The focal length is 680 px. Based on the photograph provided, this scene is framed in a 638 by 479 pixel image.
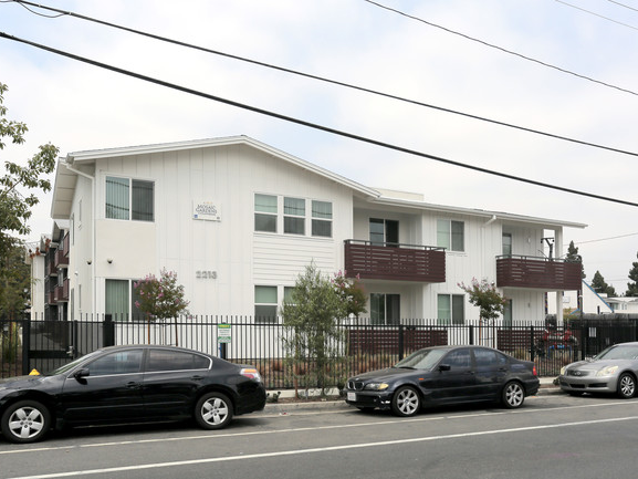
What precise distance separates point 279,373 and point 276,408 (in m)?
4.44

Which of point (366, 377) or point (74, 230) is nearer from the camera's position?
point (366, 377)

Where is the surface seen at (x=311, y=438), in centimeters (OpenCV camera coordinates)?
(-12, 307, 1048)

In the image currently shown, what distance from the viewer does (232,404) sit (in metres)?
11.6

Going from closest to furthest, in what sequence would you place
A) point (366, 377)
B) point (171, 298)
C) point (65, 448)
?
point (65, 448) < point (366, 377) < point (171, 298)

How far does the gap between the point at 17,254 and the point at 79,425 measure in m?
12.0

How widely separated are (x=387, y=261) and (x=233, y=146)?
7.34m

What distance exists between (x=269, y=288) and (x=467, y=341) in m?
8.19

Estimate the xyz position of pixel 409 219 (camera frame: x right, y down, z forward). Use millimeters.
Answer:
(3835, -842, 28851)

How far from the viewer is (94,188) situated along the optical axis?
67.3 feet

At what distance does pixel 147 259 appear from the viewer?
2101cm

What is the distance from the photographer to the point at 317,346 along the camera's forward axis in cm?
1521

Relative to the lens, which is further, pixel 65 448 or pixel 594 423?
pixel 594 423

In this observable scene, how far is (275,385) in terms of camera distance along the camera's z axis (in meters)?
17.2

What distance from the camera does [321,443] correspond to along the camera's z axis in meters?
10.0

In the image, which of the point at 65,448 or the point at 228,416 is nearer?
the point at 65,448

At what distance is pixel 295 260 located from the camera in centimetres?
2379

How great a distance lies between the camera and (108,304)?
20.3 metres

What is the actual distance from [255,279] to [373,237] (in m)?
7.16

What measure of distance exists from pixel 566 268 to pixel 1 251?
23378mm

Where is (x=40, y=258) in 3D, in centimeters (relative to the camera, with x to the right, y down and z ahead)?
(-2285, 154, 5540)

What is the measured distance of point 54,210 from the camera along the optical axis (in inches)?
1147

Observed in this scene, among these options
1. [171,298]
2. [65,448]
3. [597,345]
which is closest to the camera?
[65,448]
